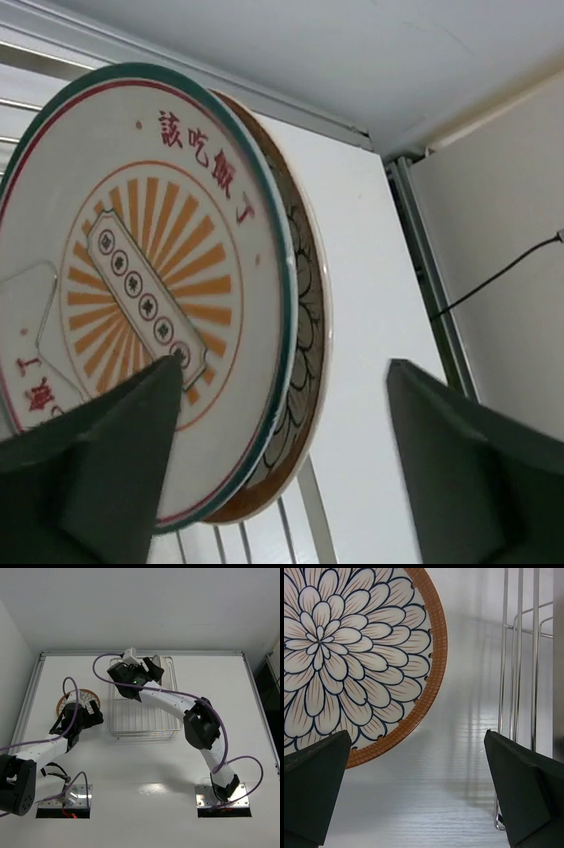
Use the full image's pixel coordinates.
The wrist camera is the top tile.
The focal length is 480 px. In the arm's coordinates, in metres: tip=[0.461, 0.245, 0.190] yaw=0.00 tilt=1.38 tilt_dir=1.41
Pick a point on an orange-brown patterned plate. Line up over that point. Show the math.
Orange-brown patterned plate: pixel (308, 307)
Going straight down, the gripper lands at: (58, 453)
Offset right in the picture ≈ 0.011 m
Offset up in the picture ≈ 0.025 m
Picture right, in the arm's axes = (cos(yaw), sin(yaw)) = (cos(0.00), sin(0.00)) = (1.000, 0.000)
Picture up, in the arm's axes = (-sin(yaw), cos(yaw)) = (0.000, 1.000)
Move = offset right × picture right + offset up × picture up = 0.011 × (1.000, 0.000) + 0.025 × (0.000, 1.000) = (0.011, 0.025) m
New position = tip + move = (0.461, 0.245) + (0.011, 0.025) = (0.472, 0.270) m
Length of the move = √(0.011² + 0.025²) = 0.027 m
Lined up before the move (within 0.02 m)? 0.027 ≥ 0.02, so no
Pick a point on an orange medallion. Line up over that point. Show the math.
Orange medallion: pixel (133, 282)
Going straight down, the gripper lands at: (58, 453)
Offset right in the picture ≈ -0.020 m (measured parallel to the ground, though from here the point appears right of the landing spot)
Offset up in the picture ≈ 0.057 m
Picture right, in the arm's axes = (cos(yaw), sin(yaw)) = (cos(0.00), sin(0.00)) = (1.000, 0.000)
Picture up, in the arm's axes = (-sin(yaw), cos(yaw)) = (0.000, 1.000)
Move = offset right × picture right + offset up × picture up = -0.020 × (1.000, 0.000) + 0.057 × (0.000, 1.000) = (-0.020, 0.057) m
New position = tip + move = (0.461, 0.245) + (-0.020, 0.057) = (0.441, 0.302) m
Length of the move = √((-0.020)² + 0.057²) = 0.060 m
Lined up before the move (within 0.02 m)? 0.060 ≥ 0.02, so no
